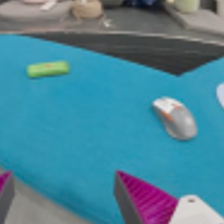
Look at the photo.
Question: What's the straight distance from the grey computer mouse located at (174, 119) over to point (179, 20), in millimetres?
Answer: The distance is about 865mm.

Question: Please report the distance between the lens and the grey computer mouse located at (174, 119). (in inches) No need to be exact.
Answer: It's roughly 17in from the lens.

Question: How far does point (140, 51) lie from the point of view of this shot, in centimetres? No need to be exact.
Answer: 92cm.

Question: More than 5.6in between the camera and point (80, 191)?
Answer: yes

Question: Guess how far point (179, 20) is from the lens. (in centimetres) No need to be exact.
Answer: Somewhere near 108cm.

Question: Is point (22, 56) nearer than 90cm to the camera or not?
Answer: yes

